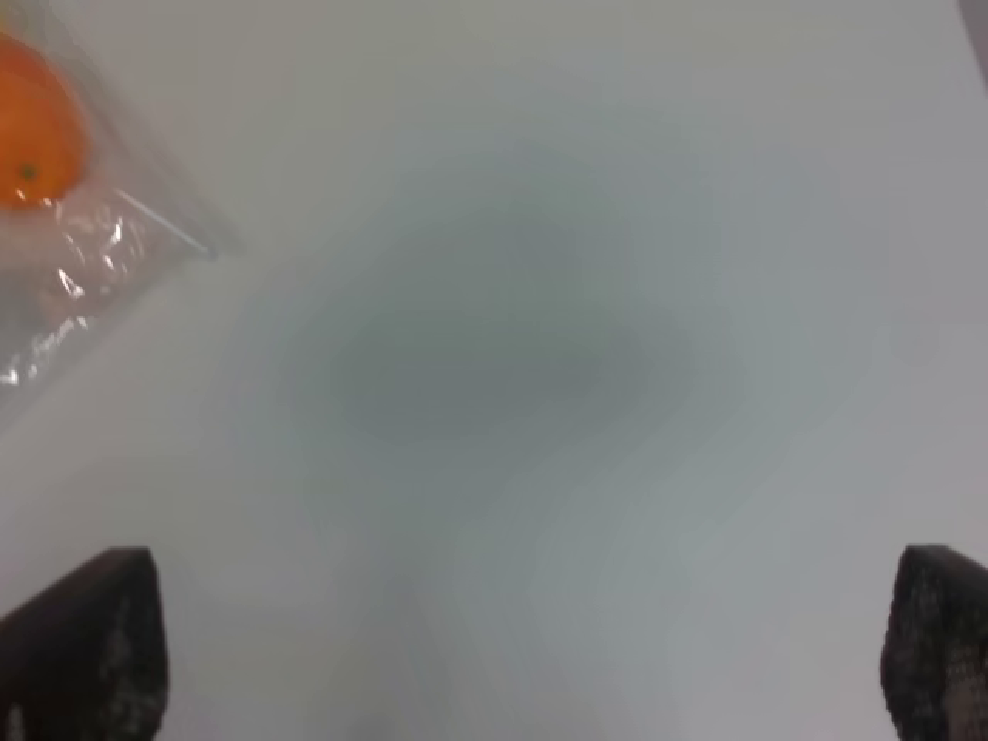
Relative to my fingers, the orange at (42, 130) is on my left.
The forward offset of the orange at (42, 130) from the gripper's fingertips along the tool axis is 382 mm.
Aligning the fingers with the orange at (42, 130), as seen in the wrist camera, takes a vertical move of 4 mm up.
